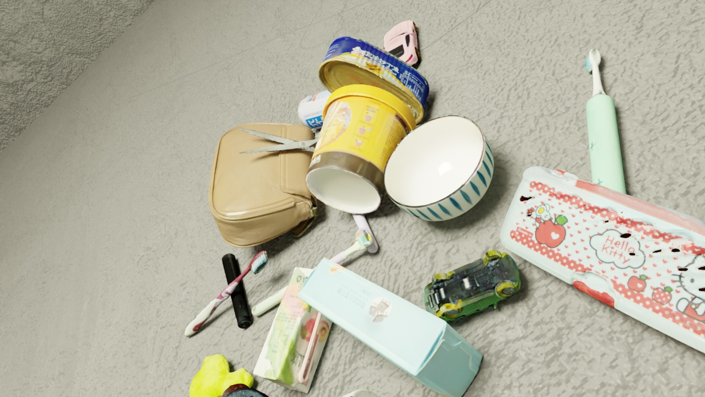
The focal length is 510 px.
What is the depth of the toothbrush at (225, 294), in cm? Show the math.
Edge pixels: (267, 254), (186, 336)
Actual size across the view ≈ 15.1 cm
Apparent size = √((267 - 186)² + (336 - 254)²) = 115 px
Distance from the camera = focal length × actual size / apparent size = 510 × 15.1 / 115 = 67.0 cm
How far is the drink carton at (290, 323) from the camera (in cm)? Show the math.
Edge pixels: (311, 269), (267, 379)
Actual size across the view ≈ 12.8 cm
Apparent size = √((311 - 267)² + (379 - 269)²) = 118 px
Distance from the camera = focal length × actual size / apparent size = 510 × 12.8 / 118 = 55.3 cm
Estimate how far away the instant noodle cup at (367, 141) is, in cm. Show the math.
Edge pixels: (382, 89), (328, 206)
Actual size across the view ≈ 15.4 cm
Apparent size = √((382 - 328)² + (206 - 89)²) = 129 px
Distance from the camera = focal length × actual size / apparent size = 510 × 15.4 / 129 = 60.9 cm
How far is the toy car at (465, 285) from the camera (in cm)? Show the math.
Edge pixels: (425, 308), (518, 268)
Actual size across the view ≈ 9.2 cm
Apparent size = √((518 - 425)² + (308 - 268)²) = 101 px
Distance from the camera = focal length × actual size / apparent size = 510 × 9.2 / 101 = 46.5 cm
